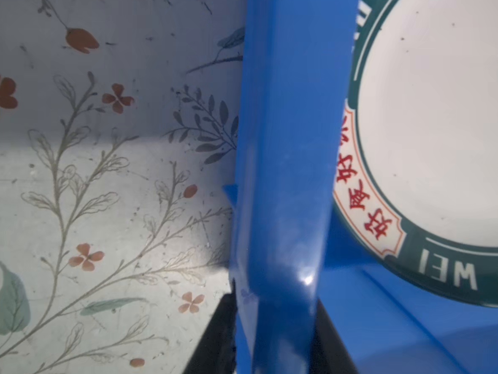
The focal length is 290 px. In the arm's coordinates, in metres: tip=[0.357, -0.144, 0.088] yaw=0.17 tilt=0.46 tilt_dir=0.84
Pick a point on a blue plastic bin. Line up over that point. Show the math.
Blue plastic bin: pixel (431, 348)
Where the gripper would land: (265, 311)
Gap right in the picture ~ 0.090 m
Gap up in the picture ~ -0.050 m
Picture right, in the arm's axes = (cos(yaw), sin(yaw)) = (cos(0.17), sin(0.17)) = (0.986, 0.169)
Picture up, in the arm's axes = (-sin(yaw), cos(yaw)) = (-0.169, 0.986)
Move = gap right * picture right + gap up * picture up = 0.090 * (0.986, 0.169) + (-0.050) * (-0.169, 0.986) = (0.097, -0.034) m
Goal = tip + move = (0.357, -0.144) + (0.097, -0.034) = (0.454, -0.178) m
Distance to move = sqrt(0.097**2 + (-0.034)**2) = 0.103 m
Already lined up (within 0.02 m)? 0.103 >= 0.02, so no
